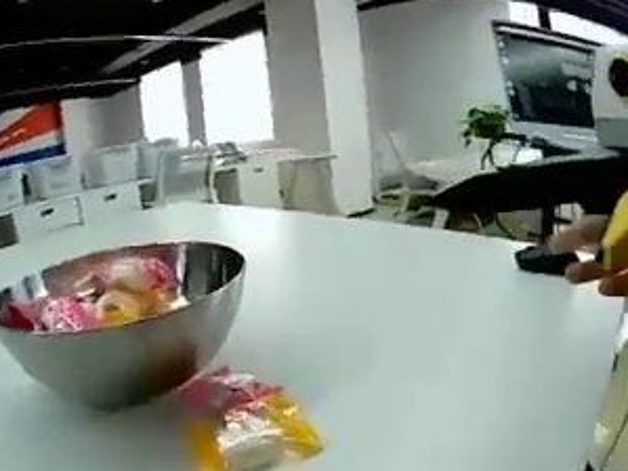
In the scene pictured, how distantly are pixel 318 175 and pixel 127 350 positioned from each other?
13.036 feet

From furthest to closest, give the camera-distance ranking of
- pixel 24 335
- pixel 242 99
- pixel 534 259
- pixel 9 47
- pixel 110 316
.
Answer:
pixel 242 99 > pixel 9 47 > pixel 534 259 > pixel 110 316 > pixel 24 335

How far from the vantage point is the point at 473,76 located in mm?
4377

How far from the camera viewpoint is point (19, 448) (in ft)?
0.74

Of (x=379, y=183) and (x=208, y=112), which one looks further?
(x=208, y=112)

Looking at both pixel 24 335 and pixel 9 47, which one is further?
pixel 9 47

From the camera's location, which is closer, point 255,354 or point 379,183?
point 255,354

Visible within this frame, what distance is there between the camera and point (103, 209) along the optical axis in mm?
2378

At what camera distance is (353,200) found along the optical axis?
461.7 cm

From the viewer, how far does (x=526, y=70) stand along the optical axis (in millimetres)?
793

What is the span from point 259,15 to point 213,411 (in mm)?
5870

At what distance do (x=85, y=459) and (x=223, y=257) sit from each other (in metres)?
0.19

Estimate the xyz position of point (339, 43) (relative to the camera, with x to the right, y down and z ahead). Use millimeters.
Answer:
(288, -1991, 4279)

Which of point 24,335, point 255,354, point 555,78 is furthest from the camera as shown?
point 555,78

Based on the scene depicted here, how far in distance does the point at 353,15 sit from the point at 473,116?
96.80 inches

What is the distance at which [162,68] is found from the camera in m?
6.07

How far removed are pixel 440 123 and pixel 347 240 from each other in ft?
14.52

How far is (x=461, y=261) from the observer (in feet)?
1.95

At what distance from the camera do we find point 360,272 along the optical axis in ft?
1.86

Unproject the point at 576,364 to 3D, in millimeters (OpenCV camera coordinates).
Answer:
(221, 99, 310)

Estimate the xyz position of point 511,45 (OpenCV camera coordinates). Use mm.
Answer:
(409, -398, 790)

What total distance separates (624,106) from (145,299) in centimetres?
36.2

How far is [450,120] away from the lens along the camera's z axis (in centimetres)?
465.7
